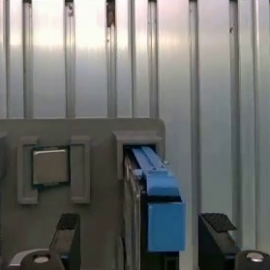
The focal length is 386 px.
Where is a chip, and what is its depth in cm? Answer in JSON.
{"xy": [49, 166], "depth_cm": 34.8}
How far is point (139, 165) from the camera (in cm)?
25.7
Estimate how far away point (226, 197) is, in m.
0.372
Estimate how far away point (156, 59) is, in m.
0.375
